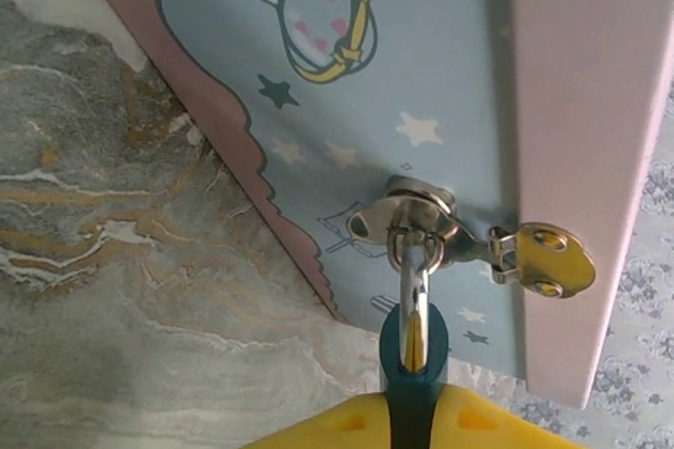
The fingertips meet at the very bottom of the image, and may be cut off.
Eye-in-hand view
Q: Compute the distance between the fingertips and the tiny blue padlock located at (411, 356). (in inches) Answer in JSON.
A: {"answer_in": 0.6}
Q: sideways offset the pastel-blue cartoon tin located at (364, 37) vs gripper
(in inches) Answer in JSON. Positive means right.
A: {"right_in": -0.2}
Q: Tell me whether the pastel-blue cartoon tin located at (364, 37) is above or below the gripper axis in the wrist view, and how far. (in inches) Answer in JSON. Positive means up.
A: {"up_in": 2.4}
